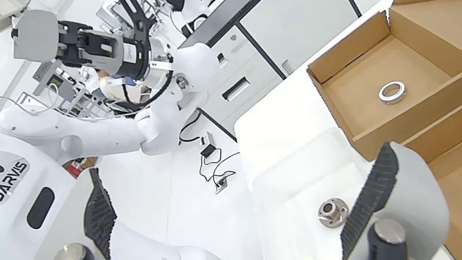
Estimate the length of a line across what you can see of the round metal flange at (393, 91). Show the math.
Real size ≈ 5.2 cm
Opposite edges: (380, 99), (405, 86)
Size in the image = √((405 − 380)² + (99 − 86)²) = 28 px
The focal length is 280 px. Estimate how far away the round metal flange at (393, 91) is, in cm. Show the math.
Depth = focal length × real size / size in the image = 280 × 5.2 / 28 = 52.0 cm
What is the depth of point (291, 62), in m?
1.048
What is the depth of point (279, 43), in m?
0.994
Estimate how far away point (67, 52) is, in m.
0.341
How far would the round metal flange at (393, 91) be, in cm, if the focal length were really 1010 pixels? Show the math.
Depth = focal length × real size / size in the image = 1010 × 5.2 / 28 = 187.6 cm
